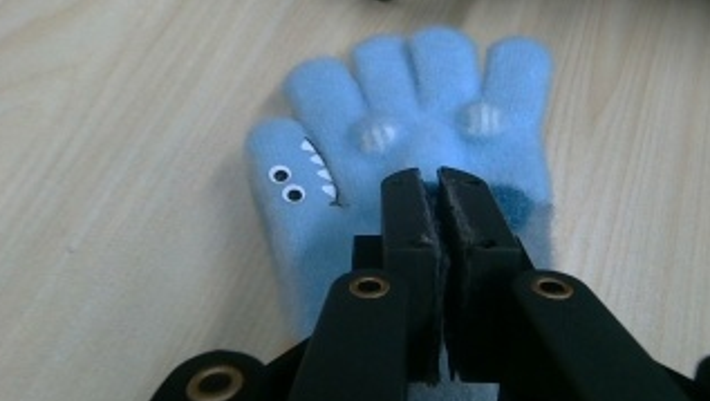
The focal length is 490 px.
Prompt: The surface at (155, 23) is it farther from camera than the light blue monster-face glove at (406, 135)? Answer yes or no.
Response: yes

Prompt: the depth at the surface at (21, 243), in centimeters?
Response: approx. 13.5 centimeters

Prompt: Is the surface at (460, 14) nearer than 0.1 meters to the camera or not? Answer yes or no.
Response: no

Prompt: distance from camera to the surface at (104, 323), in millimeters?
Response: approx. 130 millimeters

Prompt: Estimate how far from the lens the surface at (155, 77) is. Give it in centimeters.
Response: approx. 16.0 centimeters

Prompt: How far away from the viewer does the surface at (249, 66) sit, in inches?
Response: approx. 6.6 inches

